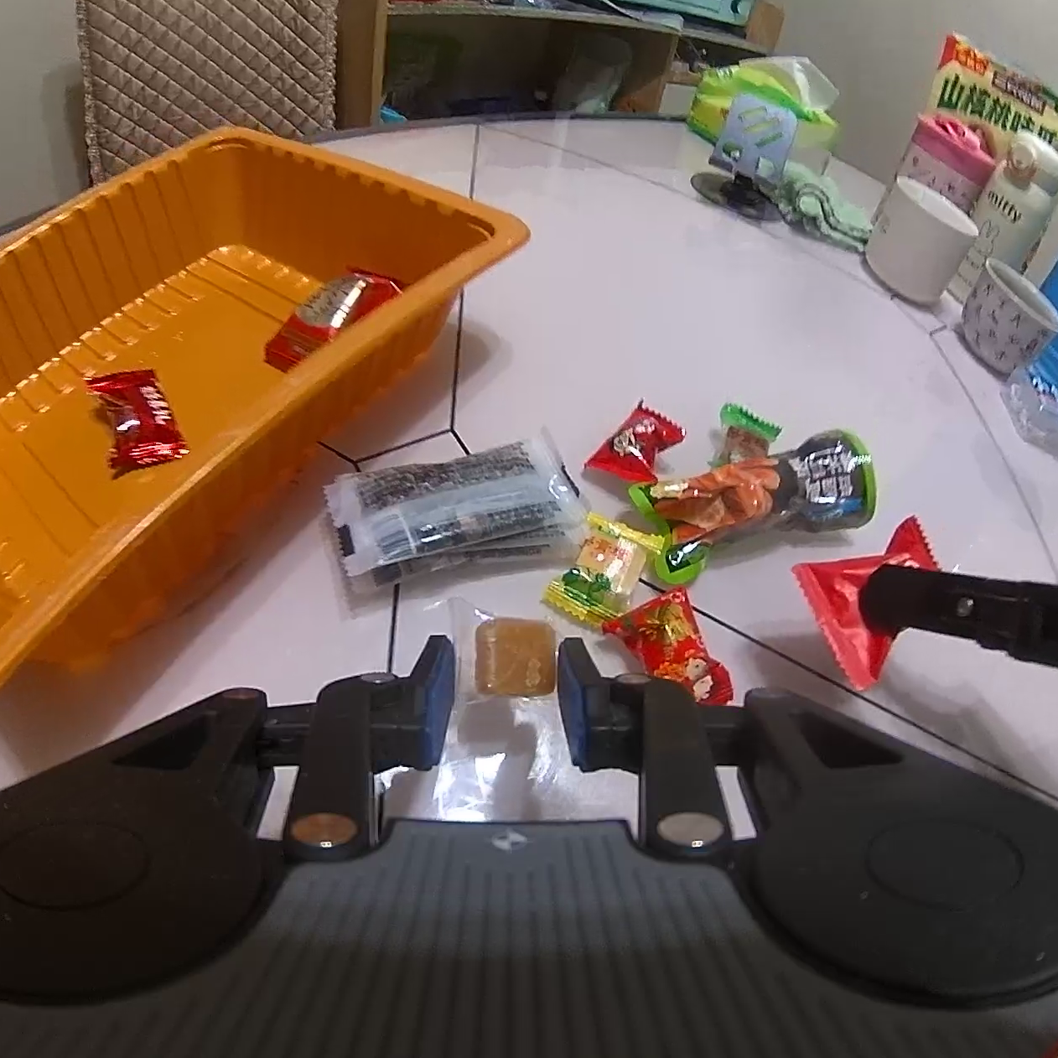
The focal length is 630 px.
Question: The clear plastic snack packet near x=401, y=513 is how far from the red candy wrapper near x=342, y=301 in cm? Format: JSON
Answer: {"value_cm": 10.8}

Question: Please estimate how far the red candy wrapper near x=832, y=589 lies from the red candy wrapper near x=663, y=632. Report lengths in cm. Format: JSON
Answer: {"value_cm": 5.9}

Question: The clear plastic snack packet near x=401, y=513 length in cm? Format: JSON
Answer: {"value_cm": 8.7}

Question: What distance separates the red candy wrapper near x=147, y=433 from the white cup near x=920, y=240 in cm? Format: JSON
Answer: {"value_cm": 53.2}

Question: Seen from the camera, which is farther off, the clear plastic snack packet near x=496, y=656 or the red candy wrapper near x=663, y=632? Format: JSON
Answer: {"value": "red candy wrapper"}

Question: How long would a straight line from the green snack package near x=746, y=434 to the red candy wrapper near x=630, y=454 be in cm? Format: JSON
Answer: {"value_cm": 6.1}

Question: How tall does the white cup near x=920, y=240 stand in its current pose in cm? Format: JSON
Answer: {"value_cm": 8.6}

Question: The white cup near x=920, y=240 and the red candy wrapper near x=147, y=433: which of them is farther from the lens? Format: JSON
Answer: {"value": "white cup"}

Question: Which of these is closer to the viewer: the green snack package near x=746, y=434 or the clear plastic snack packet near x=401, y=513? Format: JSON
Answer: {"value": "clear plastic snack packet"}

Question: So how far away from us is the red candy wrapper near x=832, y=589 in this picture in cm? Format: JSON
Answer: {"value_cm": 18.7}

